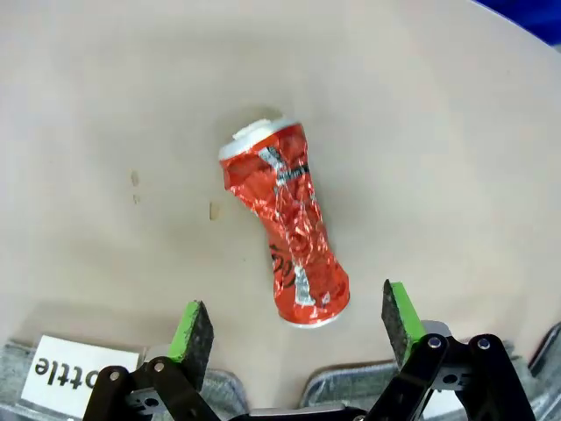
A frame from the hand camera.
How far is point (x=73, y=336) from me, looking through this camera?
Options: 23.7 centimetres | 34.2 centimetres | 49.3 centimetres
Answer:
23.7 centimetres
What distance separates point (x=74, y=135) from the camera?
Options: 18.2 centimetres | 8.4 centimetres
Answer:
18.2 centimetres
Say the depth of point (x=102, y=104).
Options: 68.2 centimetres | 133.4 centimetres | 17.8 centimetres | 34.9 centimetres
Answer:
17.8 centimetres
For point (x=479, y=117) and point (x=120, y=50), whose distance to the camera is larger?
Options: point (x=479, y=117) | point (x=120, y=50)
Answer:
point (x=479, y=117)
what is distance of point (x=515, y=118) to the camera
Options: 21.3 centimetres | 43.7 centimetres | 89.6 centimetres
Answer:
21.3 centimetres
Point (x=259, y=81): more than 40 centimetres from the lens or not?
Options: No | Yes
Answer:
No
